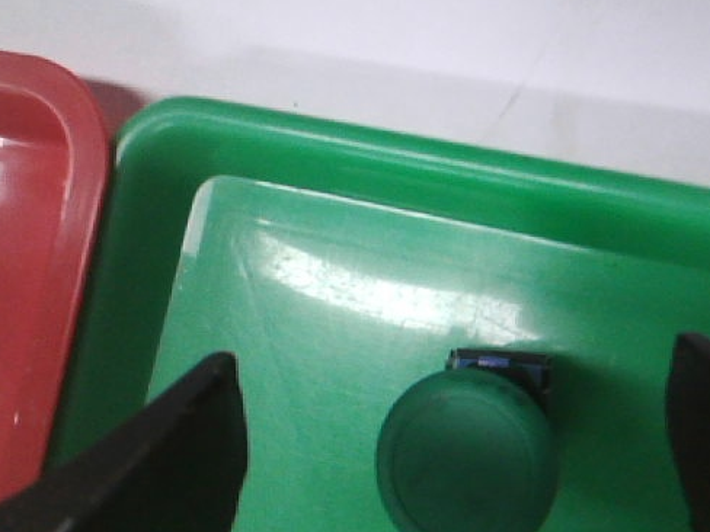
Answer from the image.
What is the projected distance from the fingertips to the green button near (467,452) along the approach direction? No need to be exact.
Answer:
0.02 m along the approach axis.
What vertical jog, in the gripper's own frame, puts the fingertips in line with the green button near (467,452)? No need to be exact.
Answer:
Move the gripper 0.03 m down.
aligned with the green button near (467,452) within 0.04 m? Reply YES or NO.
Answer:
YES
